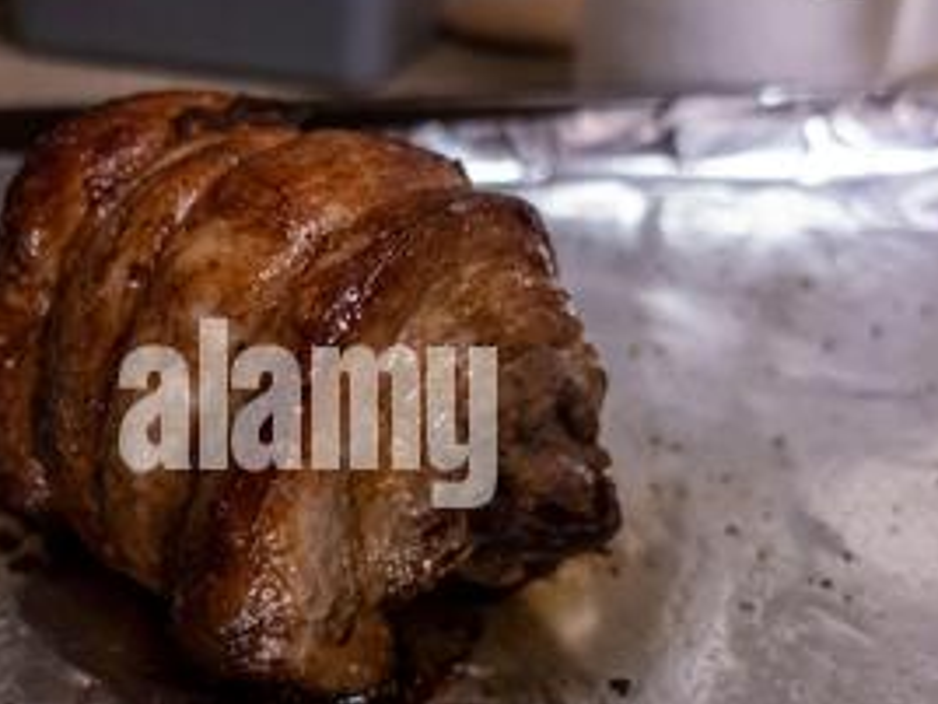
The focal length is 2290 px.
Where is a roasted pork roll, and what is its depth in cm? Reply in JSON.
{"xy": [281, 380], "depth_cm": 47.8}
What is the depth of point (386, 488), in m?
0.484
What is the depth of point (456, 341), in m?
0.488
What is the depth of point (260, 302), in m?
0.486
